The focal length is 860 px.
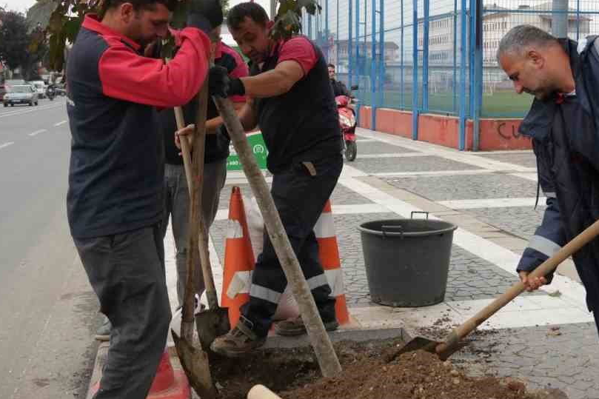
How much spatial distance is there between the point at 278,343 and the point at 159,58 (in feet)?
5.12

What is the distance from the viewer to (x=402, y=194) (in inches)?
410

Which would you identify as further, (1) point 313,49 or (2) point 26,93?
(2) point 26,93

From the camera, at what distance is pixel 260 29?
13.3ft

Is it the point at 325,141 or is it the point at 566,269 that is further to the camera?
the point at 566,269

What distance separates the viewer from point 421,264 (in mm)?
5168

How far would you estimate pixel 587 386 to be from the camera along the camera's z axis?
387 cm

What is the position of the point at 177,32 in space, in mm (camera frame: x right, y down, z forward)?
(-451, -622, 3209)

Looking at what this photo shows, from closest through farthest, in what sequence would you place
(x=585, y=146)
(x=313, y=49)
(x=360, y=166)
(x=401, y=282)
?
(x=585, y=146) < (x=313, y=49) < (x=401, y=282) < (x=360, y=166)

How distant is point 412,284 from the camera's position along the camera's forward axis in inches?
206

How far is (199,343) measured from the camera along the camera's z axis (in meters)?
4.11

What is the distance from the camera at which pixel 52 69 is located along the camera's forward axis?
11.8 ft

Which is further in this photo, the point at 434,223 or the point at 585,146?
the point at 434,223

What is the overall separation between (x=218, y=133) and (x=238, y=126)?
3.37ft

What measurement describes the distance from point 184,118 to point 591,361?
2392 mm

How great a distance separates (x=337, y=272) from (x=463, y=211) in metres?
4.44

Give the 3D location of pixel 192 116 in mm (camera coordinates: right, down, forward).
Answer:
(-548, -428, 4462)

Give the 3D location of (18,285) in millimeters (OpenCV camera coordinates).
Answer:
(-2074, 630, 6604)

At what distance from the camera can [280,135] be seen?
419 centimetres

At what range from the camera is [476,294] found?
18.2ft

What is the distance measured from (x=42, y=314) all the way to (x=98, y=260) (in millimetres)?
2856

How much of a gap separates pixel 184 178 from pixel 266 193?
4.05 ft

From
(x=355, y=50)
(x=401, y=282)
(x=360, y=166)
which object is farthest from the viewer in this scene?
(x=355, y=50)
